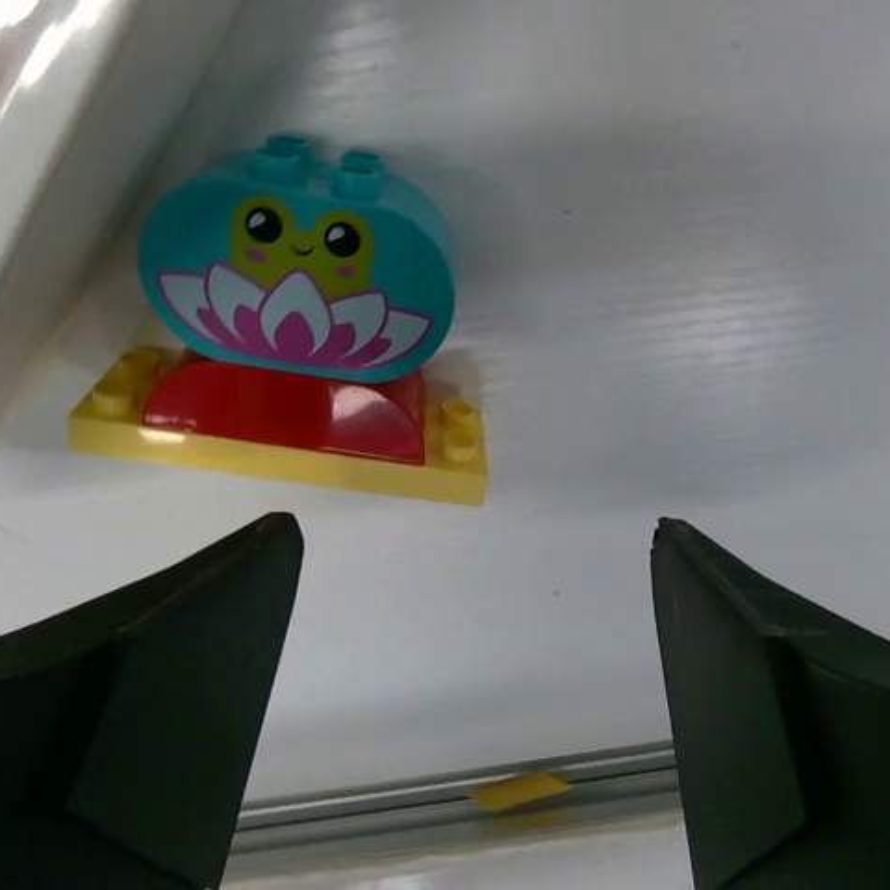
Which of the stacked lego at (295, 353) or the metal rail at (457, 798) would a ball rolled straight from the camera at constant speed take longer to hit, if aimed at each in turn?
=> the metal rail
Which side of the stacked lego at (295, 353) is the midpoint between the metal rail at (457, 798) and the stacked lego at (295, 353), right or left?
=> right
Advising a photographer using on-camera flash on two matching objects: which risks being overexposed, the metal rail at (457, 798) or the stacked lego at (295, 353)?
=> the stacked lego
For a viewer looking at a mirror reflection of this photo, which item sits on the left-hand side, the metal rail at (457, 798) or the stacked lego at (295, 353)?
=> the metal rail
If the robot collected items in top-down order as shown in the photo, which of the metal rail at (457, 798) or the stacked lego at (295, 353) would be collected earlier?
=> the stacked lego
